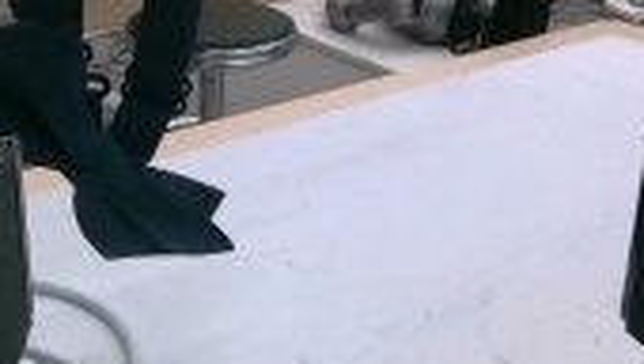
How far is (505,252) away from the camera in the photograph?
42.3 centimetres

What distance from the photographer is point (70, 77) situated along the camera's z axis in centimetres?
20.5

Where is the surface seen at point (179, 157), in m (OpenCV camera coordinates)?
(-0.088, -0.015, 0.497)

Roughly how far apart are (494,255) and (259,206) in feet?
0.41

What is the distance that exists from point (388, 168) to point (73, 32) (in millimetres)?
316

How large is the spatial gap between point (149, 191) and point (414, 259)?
0.19 m

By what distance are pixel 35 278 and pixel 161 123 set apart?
0.16 m

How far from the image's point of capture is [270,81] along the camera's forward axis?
2.39 m

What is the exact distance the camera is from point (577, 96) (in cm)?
62.0

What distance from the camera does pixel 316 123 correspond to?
55.3 cm

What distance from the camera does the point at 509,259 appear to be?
41.6 centimetres

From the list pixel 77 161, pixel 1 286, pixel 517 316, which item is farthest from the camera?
pixel 517 316

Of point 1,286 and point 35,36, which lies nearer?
point 1,286

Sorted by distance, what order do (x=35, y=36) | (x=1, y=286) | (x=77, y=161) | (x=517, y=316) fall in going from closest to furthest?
(x=1, y=286) < (x=35, y=36) < (x=77, y=161) < (x=517, y=316)

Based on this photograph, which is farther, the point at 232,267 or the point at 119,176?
the point at 232,267

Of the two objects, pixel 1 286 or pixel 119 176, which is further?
pixel 119 176

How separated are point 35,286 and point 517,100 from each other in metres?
0.38

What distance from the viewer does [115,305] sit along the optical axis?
1.197ft

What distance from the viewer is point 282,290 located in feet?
1.25

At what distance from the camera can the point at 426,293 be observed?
1.271 ft

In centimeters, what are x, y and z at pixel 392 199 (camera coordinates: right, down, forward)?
(3.7, 0.9, 46.4)

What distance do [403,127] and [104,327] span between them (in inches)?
10.63

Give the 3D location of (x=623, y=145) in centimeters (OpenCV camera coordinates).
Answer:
(19.1, -2.4, 54.5)
